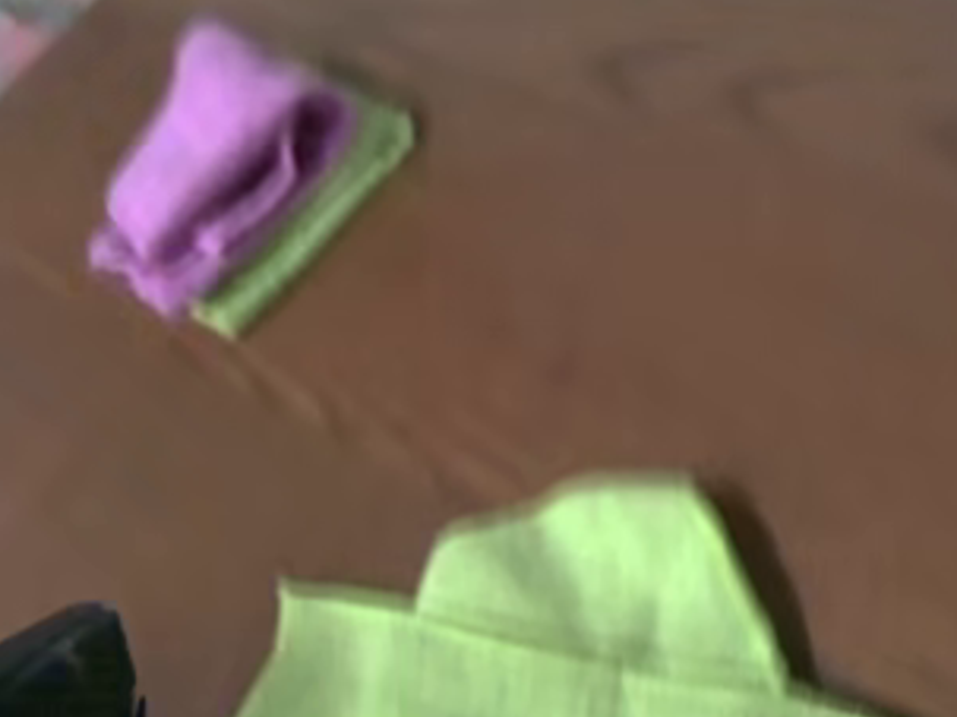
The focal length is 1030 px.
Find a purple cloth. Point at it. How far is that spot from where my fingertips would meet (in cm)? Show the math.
Where the fingertips would meet: at (610, 681), depth ≈ 9.5 cm
Purple cloth: at (247, 134), depth ≈ 53.9 cm
Forward = object depth - fingertip depth = 53.9 - 9.5 = 44.4 cm
Right of the fingertips ≈ -19.2 cm
Down from the fingertips ≈ -12.5 cm
Distance = √(forward² + right² + down²) = √(44.4² + (-19.2)² + (-12.5)²) = 50.0 cm
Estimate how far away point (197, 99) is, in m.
0.566
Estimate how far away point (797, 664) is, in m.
0.362
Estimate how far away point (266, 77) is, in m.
0.561
